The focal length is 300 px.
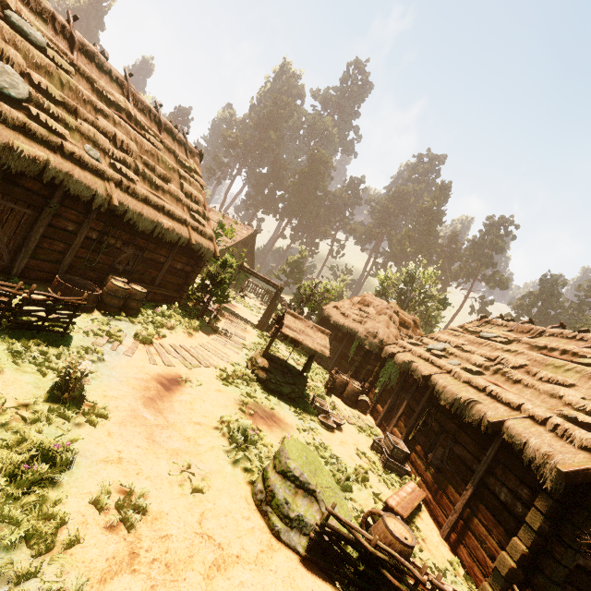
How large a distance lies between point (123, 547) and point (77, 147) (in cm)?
1028

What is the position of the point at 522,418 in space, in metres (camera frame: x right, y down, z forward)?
(5.81, 3.16, 7.57)

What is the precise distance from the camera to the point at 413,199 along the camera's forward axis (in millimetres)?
65438

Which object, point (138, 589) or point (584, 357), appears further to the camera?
point (584, 357)

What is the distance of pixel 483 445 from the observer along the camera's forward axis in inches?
327

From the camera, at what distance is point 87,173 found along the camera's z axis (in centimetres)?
911

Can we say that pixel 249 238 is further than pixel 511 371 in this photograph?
Yes

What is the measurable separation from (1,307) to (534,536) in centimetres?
1138

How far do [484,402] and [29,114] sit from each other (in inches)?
590

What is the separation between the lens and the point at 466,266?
59469 millimetres

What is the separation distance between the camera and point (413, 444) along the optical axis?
1116 centimetres

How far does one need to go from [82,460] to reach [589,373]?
496 inches

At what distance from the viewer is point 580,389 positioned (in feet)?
27.1

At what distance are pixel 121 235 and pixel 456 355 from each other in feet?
48.1

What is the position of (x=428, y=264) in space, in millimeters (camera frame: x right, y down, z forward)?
(28717, -6657, 63594)

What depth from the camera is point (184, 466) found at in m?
5.56

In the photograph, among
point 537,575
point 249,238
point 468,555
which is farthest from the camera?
point 249,238

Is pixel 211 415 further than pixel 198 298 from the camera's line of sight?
No

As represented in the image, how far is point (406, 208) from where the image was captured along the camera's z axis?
6544cm

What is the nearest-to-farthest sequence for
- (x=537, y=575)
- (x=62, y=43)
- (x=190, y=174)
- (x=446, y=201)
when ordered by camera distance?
(x=537, y=575) → (x=62, y=43) → (x=190, y=174) → (x=446, y=201)

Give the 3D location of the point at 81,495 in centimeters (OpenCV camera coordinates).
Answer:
(-296, 277, 409)

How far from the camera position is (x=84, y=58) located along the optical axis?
10383mm

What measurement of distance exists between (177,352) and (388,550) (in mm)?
8059
